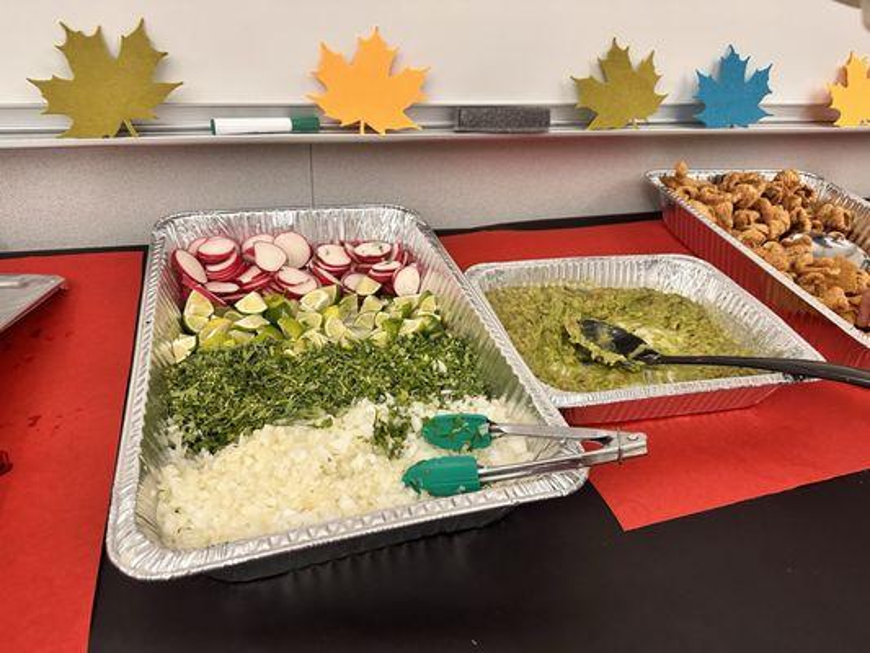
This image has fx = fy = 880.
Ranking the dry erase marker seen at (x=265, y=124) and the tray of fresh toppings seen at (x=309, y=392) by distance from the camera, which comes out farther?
the dry erase marker
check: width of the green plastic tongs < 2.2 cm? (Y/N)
N
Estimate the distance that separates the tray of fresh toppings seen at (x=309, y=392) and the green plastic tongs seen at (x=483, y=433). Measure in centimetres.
16.4 cm
